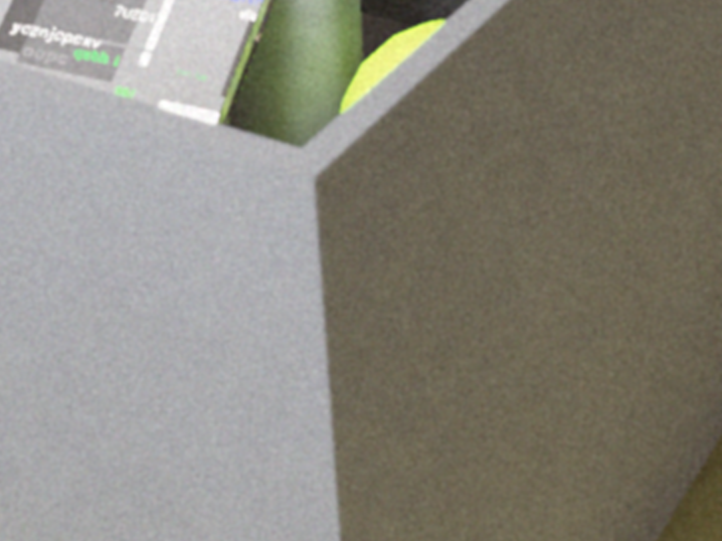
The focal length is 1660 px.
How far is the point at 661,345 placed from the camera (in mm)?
431

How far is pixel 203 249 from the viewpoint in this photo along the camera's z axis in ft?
0.877

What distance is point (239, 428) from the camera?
0.288 meters

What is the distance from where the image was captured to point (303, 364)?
0.270 metres

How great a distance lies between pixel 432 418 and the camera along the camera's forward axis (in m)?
0.311
